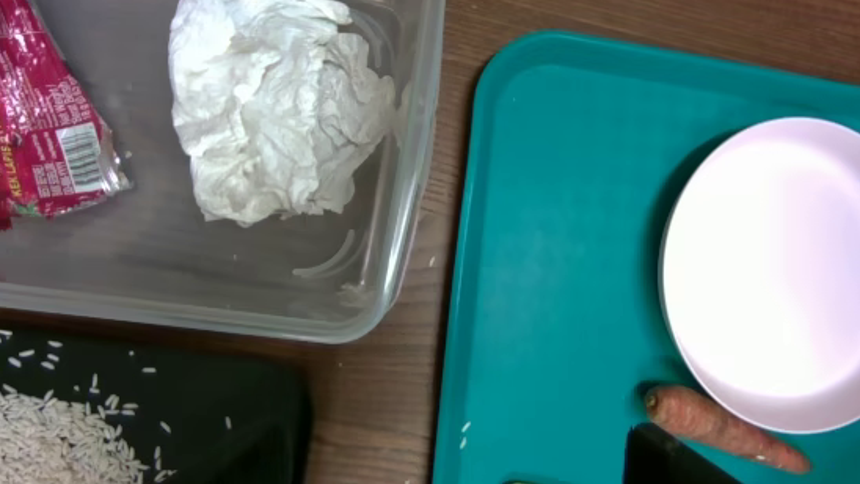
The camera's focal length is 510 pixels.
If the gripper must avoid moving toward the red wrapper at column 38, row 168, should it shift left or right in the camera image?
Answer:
Right.
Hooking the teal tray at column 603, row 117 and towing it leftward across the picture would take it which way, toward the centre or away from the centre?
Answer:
Toward the centre.
